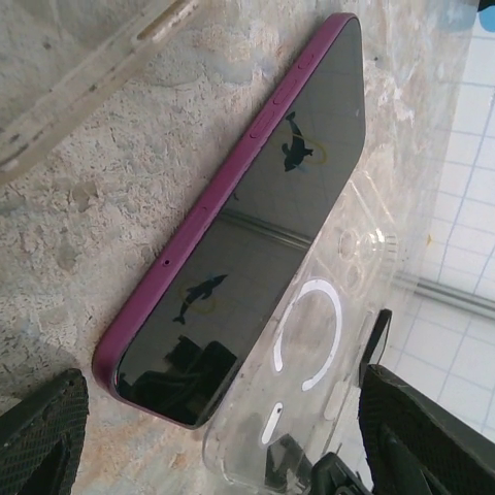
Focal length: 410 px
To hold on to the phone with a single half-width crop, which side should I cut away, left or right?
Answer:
right
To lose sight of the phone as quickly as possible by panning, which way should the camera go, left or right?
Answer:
right
